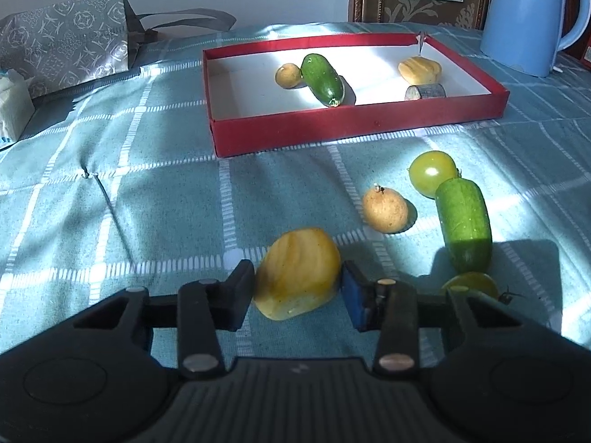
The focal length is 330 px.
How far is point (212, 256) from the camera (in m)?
0.193
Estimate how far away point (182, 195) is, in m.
0.231
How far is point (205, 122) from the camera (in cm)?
31.0
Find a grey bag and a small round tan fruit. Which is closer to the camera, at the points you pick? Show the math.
Grey bag: at (62, 45), depth ≈ 34.8 cm
Small round tan fruit: at (385, 207), depth ≈ 19.6 cm
Depths: 19.6 < 34.8
Closer: small round tan fruit
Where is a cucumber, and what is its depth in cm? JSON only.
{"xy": [462, 213], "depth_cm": 18.3}
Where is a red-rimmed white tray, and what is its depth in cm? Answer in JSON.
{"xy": [273, 120], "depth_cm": 25.0}
